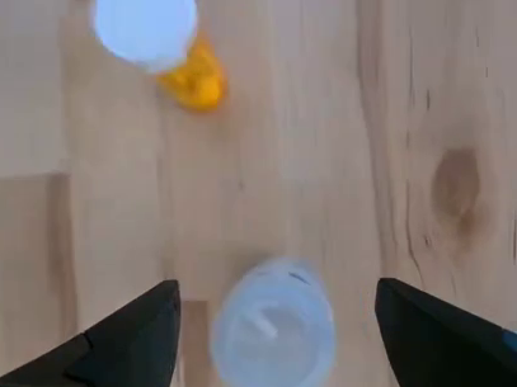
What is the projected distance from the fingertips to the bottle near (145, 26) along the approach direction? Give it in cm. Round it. 2
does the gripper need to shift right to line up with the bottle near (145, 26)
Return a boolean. false
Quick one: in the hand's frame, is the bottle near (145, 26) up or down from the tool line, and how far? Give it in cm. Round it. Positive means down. -7
